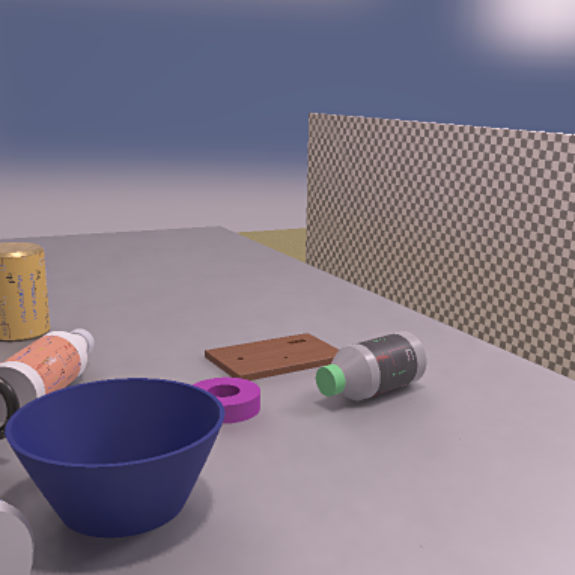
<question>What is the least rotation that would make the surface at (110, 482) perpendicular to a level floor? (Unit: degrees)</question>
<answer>22</answer>
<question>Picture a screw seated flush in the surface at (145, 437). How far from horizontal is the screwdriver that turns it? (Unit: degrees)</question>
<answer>24</answer>
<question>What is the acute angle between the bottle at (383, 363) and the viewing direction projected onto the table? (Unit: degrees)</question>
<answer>51</answer>
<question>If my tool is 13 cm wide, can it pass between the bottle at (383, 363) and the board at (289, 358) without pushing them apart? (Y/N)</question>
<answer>N</answer>
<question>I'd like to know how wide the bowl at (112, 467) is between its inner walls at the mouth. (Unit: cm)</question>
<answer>14</answer>
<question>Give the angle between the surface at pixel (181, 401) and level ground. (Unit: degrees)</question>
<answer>69</answer>
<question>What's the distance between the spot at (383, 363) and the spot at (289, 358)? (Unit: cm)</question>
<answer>14</answer>
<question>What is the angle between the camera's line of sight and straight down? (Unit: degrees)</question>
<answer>75</answer>
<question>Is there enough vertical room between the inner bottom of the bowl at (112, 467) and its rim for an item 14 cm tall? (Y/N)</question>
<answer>N</answer>
